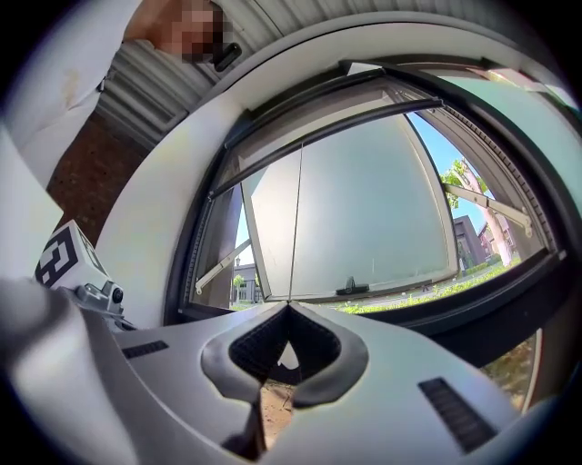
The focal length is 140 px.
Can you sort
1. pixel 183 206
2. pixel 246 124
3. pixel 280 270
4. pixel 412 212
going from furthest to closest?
pixel 246 124
pixel 280 270
pixel 183 206
pixel 412 212

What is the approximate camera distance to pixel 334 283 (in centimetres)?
49.3

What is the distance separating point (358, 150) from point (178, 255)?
74.9 centimetres

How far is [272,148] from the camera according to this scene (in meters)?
0.624

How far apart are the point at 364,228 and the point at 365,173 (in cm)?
20.4

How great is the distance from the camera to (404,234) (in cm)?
39.0

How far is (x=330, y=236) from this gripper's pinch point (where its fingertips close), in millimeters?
434

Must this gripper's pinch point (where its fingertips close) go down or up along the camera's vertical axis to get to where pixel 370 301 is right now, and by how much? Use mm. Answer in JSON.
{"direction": "down", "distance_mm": 180}

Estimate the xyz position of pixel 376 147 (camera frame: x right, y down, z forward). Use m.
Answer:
(0.327, -0.332, 0.424)

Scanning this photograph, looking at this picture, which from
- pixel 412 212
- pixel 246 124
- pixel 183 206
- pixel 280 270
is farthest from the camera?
pixel 246 124

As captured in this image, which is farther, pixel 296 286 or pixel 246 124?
pixel 246 124

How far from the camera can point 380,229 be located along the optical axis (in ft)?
1.407

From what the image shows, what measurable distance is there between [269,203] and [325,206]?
260 mm

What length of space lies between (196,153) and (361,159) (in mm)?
722

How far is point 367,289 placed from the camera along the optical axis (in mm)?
418

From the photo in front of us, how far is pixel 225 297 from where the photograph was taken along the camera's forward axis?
0.515 meters

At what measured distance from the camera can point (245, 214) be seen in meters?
0.659

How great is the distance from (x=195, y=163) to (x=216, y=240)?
14.90 inches

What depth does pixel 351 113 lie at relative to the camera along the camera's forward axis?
453mm

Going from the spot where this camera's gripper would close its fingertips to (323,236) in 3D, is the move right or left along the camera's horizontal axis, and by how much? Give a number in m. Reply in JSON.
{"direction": "right", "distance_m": 0.134}

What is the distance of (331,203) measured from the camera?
508 millimetres

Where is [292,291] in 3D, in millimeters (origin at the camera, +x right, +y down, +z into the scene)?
(9, 250, 571)

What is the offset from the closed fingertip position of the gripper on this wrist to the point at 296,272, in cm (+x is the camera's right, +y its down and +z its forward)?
(3.5, 10.9, 45.7)

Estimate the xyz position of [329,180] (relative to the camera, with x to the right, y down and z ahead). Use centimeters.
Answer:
(15.4, -21.3, 50.9)

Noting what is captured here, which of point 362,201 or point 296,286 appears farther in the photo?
point 296,286

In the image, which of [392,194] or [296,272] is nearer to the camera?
[392,194]

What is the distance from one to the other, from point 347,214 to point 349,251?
0.437 feet
